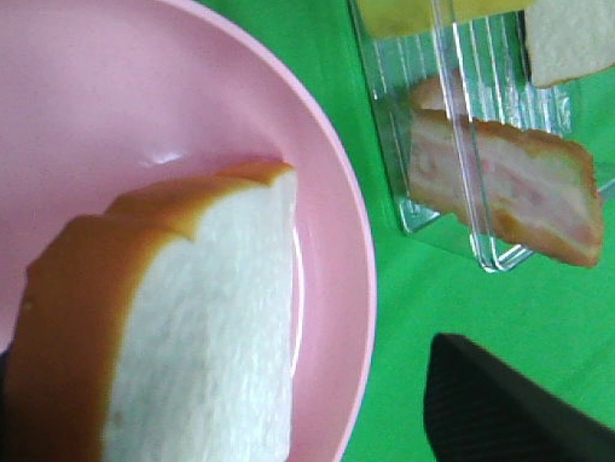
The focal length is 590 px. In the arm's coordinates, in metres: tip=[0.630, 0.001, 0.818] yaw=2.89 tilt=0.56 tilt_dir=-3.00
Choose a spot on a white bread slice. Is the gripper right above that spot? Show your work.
White bread slice: pixel (576, 38)
Going straight down, the gripper lands at: (102, 282)
Gap right in the picture ≈ 0.215 m
Gap up in the picture ≈ 0.092 m
Picture right, in the arm's axes = (cos(yaw), sin(yaw)) = (cos(2.89), sin(2.89)) = (-0.969, 0.249)
Picture up, in the arm's axes = (-sin(yaw), cos(yaw)) = (-0.249, -0.969)
Move = gap right × picture right + gap up × picture up = 0.215 × (-0.969, 0.249) + 0.092 × (-0.249, -0.969) = (-0.231, -0.036) m
Goal = tip + move = (0.630, 0.001) + (-0.231, -0.036) = (0.399, -0.035) m
Distance to move = √((-0.231)² + (-0.036)²) = 0.234 m
Lined up (within 0.02 m)? 0.234 ≥ 0.02, so no
